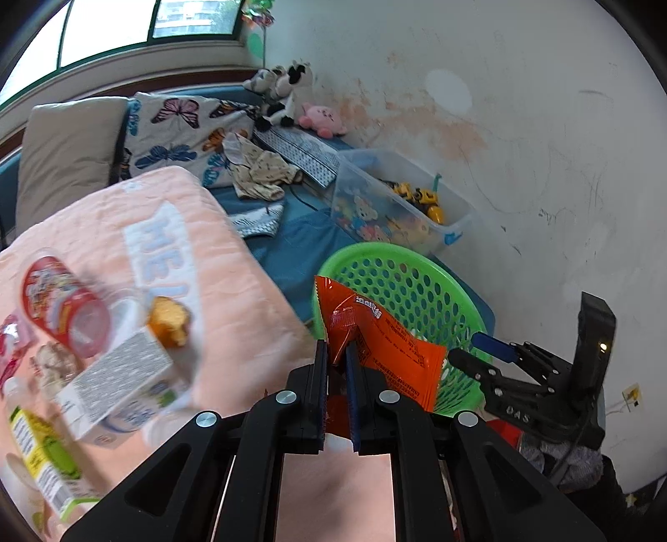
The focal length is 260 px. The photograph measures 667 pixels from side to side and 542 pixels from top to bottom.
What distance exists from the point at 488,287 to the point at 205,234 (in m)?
0.928

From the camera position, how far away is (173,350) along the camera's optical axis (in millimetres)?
206

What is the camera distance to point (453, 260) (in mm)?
913

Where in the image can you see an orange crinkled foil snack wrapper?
(388,346)

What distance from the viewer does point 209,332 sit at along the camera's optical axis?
0.230 m

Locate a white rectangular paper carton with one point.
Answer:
(121,388)

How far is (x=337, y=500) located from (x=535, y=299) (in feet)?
3.004

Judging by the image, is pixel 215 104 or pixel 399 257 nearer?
pixel 399 257

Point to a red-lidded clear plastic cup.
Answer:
(63,300)

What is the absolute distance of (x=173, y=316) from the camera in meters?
0.210

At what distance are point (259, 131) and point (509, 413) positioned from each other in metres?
1.295

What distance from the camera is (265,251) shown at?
0.727 m

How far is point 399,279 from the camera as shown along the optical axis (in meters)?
0.421

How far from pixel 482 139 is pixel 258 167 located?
0.828m

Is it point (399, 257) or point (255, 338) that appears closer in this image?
point (255, 338)

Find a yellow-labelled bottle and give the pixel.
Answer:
[38, 450]

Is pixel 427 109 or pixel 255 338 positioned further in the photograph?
pixel 427 109

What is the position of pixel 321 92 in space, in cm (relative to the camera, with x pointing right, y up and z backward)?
(-5.6, 92.6, -99.4)

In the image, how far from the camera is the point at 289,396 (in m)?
0.076

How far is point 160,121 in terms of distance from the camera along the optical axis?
26.80 inches

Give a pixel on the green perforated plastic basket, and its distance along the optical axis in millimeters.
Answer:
(417,267), 401 millimeters

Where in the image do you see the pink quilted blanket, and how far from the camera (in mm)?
(234, 267), 287 mm

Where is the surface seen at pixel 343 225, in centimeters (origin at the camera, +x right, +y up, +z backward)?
(3.7, 20.2, -88.0)
